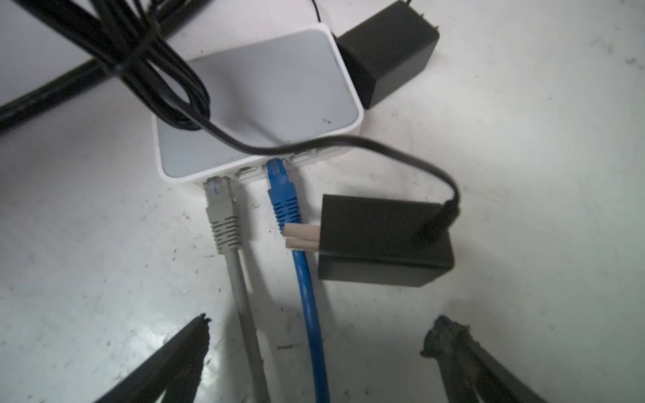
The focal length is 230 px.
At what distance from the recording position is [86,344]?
0.346ft

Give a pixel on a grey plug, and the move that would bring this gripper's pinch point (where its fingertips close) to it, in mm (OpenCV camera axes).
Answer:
[222,202], offset (-48, -48, 17)

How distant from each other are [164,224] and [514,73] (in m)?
0.231

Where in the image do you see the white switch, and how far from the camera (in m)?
(265, 97), 0.117 m

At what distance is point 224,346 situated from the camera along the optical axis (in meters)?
0.105

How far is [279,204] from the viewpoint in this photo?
112mm

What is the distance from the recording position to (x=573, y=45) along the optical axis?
0.155 m

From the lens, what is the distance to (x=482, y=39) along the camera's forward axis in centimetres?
15.5

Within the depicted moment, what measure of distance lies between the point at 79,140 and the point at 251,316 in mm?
142

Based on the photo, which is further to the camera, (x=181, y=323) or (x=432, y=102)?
(x=432, y=102)

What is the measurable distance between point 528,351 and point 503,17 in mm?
198

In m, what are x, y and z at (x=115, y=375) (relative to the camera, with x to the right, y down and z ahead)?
(-0.093, 0.075, 0.102)

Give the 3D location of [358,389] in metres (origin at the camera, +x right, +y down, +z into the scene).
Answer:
(0.017, 0.080, 0.101)

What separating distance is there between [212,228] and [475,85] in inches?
6.93

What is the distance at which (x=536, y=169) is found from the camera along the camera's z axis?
130mm

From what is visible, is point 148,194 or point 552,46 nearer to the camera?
point 148,194

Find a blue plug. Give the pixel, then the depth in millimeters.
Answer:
[279,181], 114 millimeters

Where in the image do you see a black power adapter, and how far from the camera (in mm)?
(380,240), 87 mm

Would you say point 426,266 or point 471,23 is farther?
point 471,23

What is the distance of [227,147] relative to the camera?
10.7 centimetres

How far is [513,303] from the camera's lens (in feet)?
0.361
